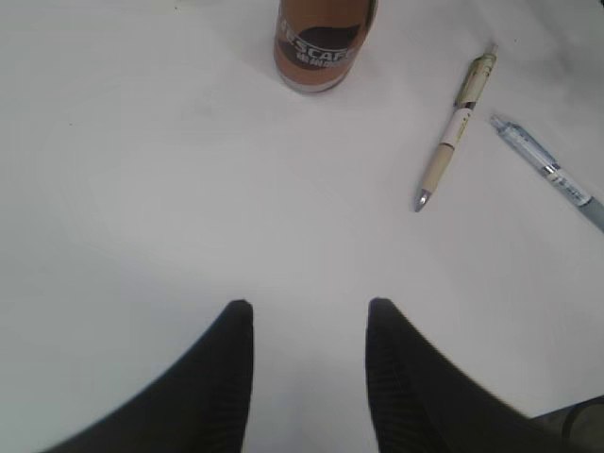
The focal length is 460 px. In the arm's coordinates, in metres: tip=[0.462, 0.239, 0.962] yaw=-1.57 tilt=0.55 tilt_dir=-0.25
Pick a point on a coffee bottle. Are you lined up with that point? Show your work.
Coffee bottle: pixel (322, 33)
Going straight down, the gripper lands at: (263, 303)
Error right in the picture ≈ 0.024 m
Error up in the picture ≈ 0.153 m
Picture right, in the arm's axes = (cos(yaw), sin(yaw)) = (cos(-1.57), sin(-1.57)) = (0.001, -1.000)
Picture up, in the arm's axes = (-sin(yaw), cos(yaw)) = (1.000, 0.001)
Move = error right * picture right + error up * picture up = 0.024 * (0.001, -1.000) + 0.153 * (1.000, 0.001) = (0.153, -0.024) m
New position = tip + move = (0.462, 0.239) + (0.153, -0.024) = (0.615, 0.215) m
Distance to move = sqrt(0.153^2 + (-0.024)^2) = 0.155 m
Lined up (within 0.02 m)? 0.155 >= 0.02, so no
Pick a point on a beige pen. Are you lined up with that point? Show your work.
Beige pen: pixel (481, 68)
Going straight down, the gripper lands at: (263, 303)
Error right in the picture ≈ 0.160 m
Error up in the picture ≈ 0.177 m
Picture right, in the arm's axes = (cos(yaw), sin(yaw)) = (cos(-1.57), sin(-1.57)) = (0.001, -1.000)
Picture up, in the arm's axes = (-sin(yaw), cos(yaw)) = (1.000, 0.001)
Move = error right * picture right + error up * picture up = 0.160 * (0.001, -1.000) + 0.177 * (1.000, 0.001) = (0.177, -0.160) m
New position = tip + move = (0.462, 0.239) + (0.177, -0.160) = (0.639, 0.079) m
Distance to move = sqrt(0.177^2 + (-0.160)^2) = 0.239 m
Lined up (within 0.02 m)? 0.239 >= 0.02, so no
